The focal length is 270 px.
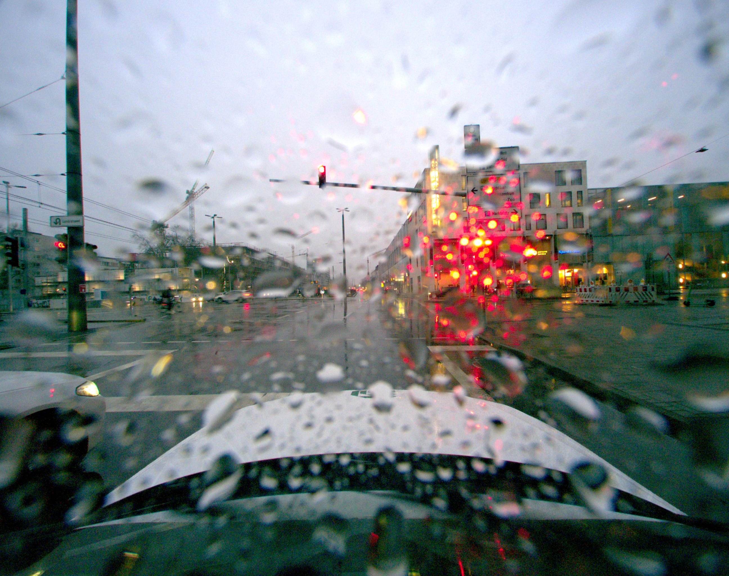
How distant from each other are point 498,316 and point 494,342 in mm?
5611

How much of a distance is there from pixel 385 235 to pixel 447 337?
49495 millimetres

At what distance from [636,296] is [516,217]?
1030cm

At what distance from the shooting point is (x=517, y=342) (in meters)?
6.86

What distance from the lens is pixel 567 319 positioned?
33.3 feet

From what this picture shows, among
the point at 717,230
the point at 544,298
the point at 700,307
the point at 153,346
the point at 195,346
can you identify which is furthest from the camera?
the point at 717,230

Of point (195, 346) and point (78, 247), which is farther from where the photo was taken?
point (78, 247)

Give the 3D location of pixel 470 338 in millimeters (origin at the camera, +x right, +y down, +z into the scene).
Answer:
(2909, 1477, 7844)

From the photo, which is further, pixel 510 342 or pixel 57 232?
pixel 57 232

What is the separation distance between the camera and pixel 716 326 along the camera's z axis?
24.0 feet

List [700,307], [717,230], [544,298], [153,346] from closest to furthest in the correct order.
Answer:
[153,346]
[700,307]
[544,298]
[717,230]

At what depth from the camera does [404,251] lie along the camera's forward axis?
185ft

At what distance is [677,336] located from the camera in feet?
21.2

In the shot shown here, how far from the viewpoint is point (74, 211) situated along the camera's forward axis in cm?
1002

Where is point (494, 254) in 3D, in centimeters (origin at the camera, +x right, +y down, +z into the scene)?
(2037, -519, 4442)

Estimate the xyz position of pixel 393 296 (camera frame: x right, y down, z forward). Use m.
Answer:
(4.90, 1.95, 56.84)

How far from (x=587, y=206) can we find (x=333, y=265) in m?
33.1

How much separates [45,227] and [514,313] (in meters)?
19.1

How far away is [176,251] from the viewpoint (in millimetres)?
74366

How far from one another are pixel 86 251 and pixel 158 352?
720 centimetres

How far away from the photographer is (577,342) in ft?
21.2

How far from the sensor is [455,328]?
10043 millimetres

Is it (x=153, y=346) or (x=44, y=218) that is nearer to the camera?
(x=153, y=346)
